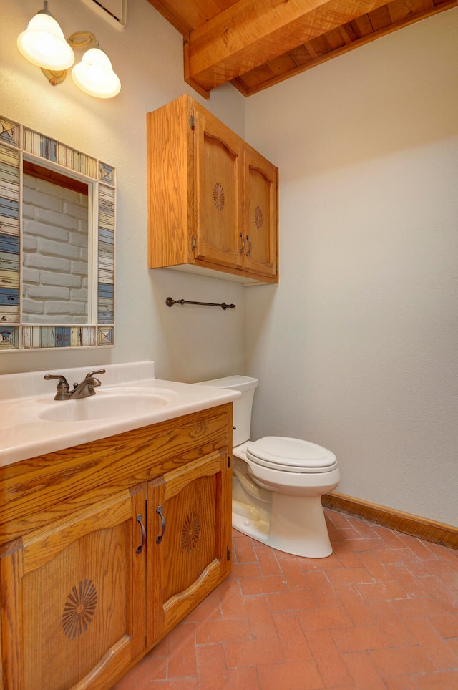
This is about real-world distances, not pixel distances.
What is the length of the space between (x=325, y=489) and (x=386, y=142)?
1824 mm

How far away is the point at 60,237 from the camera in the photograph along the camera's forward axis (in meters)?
1.26

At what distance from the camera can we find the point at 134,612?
0.96 m

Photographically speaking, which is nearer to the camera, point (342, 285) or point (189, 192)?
point (189, 192)

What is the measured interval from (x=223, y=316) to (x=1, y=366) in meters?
1.29

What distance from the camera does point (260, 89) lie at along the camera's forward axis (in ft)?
7.25

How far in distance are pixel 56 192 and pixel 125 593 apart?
1.37m

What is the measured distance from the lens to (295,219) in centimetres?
210

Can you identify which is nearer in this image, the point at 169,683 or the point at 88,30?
the point at 169,683

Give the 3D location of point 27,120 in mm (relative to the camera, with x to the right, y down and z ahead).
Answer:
(-711, -791, 1161)

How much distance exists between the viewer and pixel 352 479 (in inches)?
76.0

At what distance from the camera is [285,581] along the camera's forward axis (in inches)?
55.2

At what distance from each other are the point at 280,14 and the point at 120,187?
1.06m

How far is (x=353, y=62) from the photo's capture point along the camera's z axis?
6.11 ft

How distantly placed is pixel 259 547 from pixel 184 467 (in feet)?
2.73

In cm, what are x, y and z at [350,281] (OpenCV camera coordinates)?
(70, -37, 191)

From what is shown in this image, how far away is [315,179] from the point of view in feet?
6.60

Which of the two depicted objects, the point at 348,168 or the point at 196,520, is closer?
the point at 196,520

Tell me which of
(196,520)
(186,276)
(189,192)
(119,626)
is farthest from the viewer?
(186,276)

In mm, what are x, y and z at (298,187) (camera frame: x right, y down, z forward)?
(440, -995, 2076)

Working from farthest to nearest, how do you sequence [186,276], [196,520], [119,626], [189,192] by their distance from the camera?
1. [186,276]
2. [189,192]
3. [196,520]
4. [119,626]

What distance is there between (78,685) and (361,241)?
2.11m

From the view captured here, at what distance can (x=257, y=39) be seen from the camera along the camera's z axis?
5.14 feet
